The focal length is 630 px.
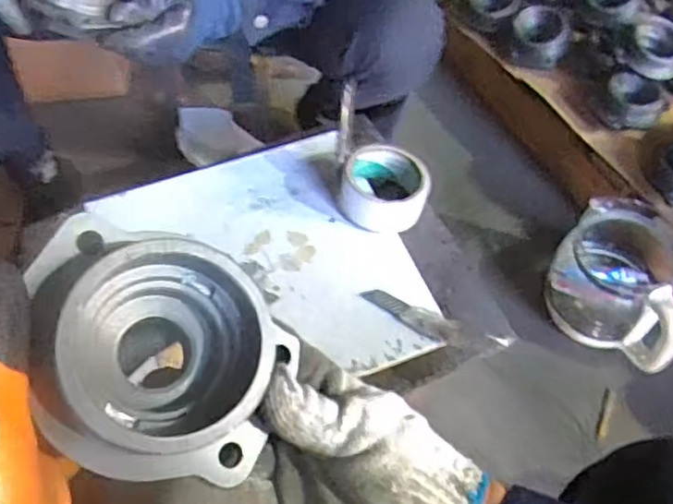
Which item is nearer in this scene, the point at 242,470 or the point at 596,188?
the point at 242,470

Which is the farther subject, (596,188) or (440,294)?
(596,188)

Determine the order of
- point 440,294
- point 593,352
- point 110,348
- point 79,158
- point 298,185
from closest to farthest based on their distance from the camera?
point 110,348, point 440,294, point 298,185, point 593,352, point 79,158

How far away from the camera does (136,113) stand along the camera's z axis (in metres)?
1.348

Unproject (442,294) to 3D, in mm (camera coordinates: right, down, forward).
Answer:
(110, 44, 654)

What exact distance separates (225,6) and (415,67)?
22.0 centimetres

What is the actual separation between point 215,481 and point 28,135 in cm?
76.1

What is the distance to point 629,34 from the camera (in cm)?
102.5

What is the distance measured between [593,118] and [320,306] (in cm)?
71.8

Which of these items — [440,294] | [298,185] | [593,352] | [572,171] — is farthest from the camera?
[572,171]

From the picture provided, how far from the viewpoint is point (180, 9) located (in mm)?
605

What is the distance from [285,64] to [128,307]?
964mm

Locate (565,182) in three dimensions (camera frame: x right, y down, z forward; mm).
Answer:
(400, -122, 1091)

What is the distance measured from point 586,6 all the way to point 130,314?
3.676ft

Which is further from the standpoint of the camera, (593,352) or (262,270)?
(593,352)

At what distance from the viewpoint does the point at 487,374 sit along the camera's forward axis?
3.048 feet

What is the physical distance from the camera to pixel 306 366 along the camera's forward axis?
0.317 m

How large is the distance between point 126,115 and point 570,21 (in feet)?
2.985

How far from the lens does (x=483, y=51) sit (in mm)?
1198

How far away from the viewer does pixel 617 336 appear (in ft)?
3.000

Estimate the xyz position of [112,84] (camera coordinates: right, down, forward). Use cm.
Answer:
(-45.7, -34.3, 130.3)

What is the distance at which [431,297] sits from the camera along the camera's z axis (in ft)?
2.109

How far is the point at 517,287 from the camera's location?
104.5 cm
